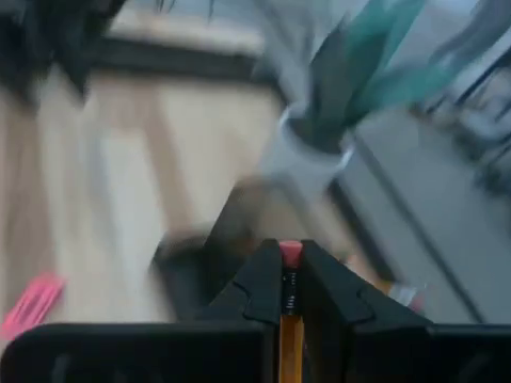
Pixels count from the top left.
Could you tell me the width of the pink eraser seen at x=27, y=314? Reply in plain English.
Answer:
0.8 inches or so.
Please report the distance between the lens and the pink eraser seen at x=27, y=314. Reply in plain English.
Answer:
Roughly 9.6 inches.
